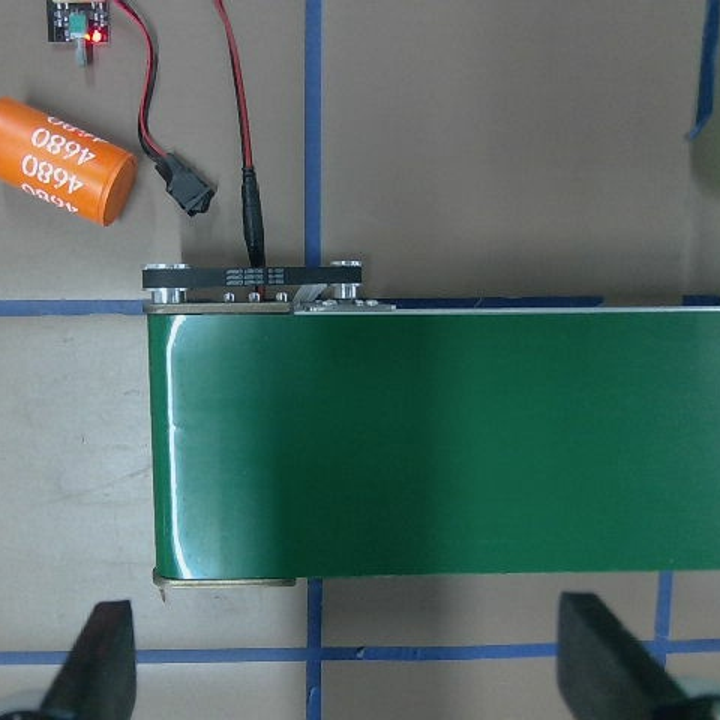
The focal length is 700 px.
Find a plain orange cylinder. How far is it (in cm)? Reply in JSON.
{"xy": [23, 146], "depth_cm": 38.4}
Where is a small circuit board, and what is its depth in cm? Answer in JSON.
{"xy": [77, 26], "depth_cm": 40.8}
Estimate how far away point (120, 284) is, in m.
0.438
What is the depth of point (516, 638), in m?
0.475
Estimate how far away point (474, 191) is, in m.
0.434
